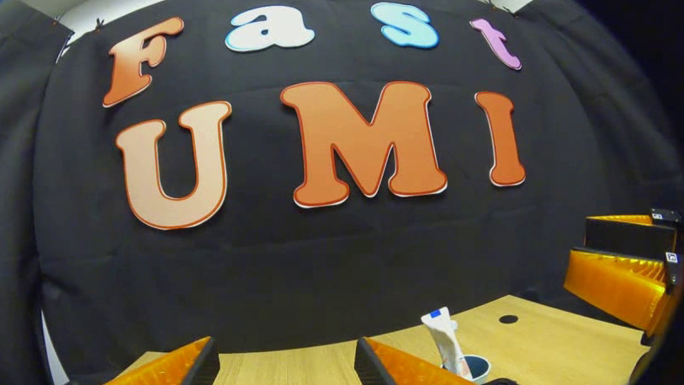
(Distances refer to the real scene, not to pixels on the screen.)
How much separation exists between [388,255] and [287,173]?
317 millimetres

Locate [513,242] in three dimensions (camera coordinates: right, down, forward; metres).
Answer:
(0.551, 0.148, 0.712)

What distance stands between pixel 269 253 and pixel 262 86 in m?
0.438

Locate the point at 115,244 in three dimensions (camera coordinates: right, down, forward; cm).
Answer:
(-54.4, 13.0, 47.2)

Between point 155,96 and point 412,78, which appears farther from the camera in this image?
point 412,78

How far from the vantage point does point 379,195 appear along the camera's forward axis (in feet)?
2.027

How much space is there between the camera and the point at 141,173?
496mm

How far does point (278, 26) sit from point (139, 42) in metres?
0.400

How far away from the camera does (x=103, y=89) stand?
0.467m

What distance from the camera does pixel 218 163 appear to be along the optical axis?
1.776ft

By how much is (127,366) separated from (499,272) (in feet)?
3.920

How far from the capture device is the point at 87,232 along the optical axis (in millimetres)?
450

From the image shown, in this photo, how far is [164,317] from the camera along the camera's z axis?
1.620ft

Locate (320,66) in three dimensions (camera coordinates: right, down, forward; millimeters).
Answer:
(-36, -354, 599)

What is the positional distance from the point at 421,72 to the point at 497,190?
16.65 inches

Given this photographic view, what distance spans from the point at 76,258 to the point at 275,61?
79.2 cm

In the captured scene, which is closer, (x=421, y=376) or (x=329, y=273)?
(x=421, y=376)

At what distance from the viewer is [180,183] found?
522mm

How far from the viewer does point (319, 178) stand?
0.584m

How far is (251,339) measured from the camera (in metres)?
0.544
